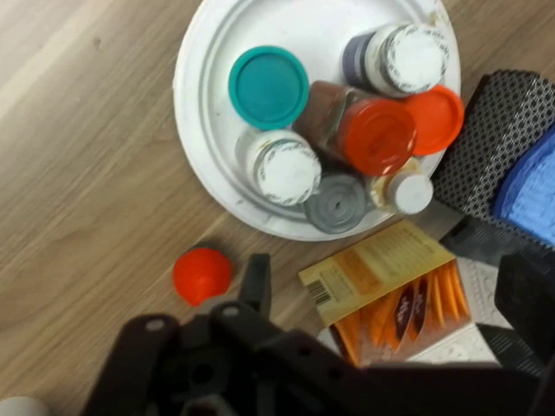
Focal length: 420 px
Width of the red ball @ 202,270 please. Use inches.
1.7
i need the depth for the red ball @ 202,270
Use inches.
12.1
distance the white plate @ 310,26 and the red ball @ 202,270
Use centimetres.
19.3
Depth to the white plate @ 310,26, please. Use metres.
0.307
